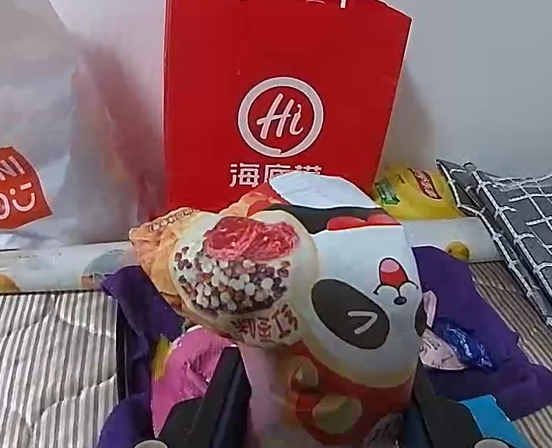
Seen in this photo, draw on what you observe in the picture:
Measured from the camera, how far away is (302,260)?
0.086 meters

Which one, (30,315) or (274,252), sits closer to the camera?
(274,252)

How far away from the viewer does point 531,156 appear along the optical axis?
2.270 feet

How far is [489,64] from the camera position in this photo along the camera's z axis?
0.585 m

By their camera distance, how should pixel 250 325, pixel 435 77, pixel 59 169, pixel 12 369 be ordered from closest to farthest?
pixel 250 325 → pixel 12 369 → pixel 59 169 → pixel 435 77

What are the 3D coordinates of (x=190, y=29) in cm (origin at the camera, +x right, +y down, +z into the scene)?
(-7.8, -17.2, 39.6)

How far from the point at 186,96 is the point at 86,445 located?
312 millimetres

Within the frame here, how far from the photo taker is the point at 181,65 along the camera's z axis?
414 millimetres

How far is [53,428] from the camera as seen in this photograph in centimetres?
31.3

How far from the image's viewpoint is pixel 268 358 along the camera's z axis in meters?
0.087

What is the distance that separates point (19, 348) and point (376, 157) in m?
0.402

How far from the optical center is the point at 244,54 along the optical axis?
1.375ft

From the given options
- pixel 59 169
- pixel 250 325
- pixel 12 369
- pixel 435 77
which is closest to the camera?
pixel 250 325

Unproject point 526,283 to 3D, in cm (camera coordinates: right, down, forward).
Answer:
(28.0, 6.6, 48.2)

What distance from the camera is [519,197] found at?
58.0cm

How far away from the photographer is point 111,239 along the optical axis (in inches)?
18.53

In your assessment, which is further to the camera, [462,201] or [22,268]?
[462,201]

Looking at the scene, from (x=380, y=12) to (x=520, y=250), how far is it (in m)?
0.297

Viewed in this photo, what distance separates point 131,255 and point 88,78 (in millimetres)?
175

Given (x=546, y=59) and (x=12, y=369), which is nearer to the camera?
(x=12, y=369)

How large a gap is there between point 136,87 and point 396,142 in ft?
1.133

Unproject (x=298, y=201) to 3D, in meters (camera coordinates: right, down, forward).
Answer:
(0.005, -0.005, 0.100)

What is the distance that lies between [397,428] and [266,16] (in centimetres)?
38.5
